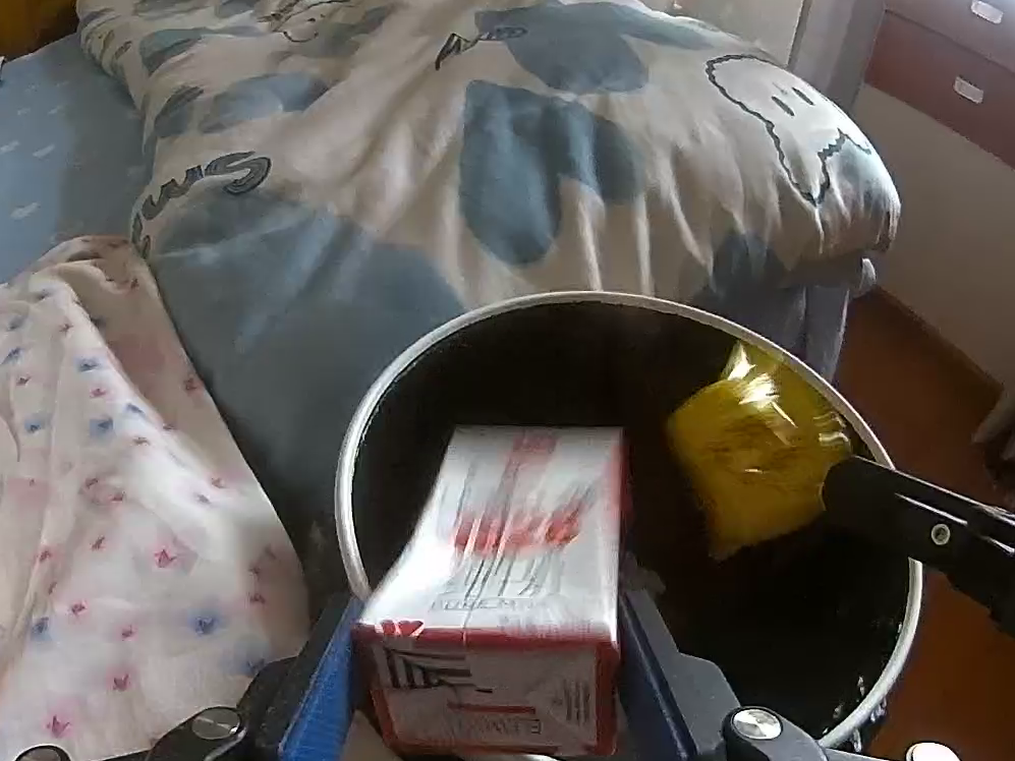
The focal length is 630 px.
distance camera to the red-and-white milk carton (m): 0.101
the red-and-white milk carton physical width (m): 0.042
